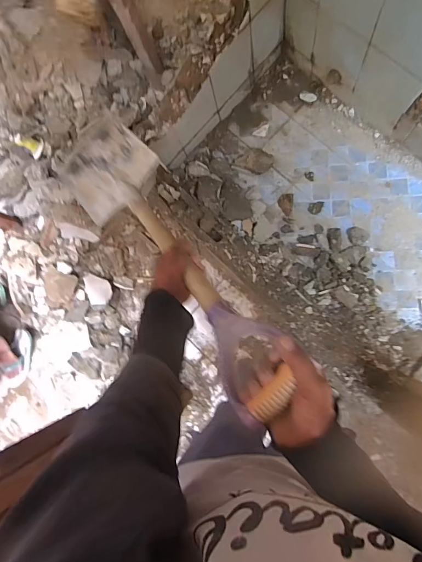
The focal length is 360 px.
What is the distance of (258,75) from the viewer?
139.9 centimetres

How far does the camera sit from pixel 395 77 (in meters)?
1.109

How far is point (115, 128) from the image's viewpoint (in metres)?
0.977

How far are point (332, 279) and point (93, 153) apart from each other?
0.894 m

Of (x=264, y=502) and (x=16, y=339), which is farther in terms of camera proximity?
(x=16, y=339)

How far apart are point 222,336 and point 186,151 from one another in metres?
1.095

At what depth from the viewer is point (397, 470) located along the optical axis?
126.1 centimetres

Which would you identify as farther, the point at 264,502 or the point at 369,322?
the point at 369,322

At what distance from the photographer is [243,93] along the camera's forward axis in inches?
55.14

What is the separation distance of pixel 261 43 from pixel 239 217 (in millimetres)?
624

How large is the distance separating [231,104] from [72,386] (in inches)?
50.83

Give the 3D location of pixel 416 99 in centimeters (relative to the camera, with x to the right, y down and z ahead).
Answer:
(66.4, -58.4, 117.6)

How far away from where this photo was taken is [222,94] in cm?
134.5

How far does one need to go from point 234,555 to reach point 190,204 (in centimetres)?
121.3

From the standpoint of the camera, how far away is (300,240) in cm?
137.0

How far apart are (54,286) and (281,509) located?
52.55 inches

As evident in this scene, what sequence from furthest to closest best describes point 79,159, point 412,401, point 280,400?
point 412,401, point 79,159, point 280,400

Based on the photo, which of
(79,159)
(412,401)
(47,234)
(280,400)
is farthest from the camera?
(47,234)

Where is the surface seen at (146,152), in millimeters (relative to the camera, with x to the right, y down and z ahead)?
(-162, -323, 918)

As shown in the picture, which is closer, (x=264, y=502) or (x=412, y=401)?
(x=264, y=502)

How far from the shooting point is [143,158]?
3.019 feet

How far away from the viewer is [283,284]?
51.93 inches

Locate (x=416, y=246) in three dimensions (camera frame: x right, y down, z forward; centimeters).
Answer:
(73.9, -12.3, 131.4)
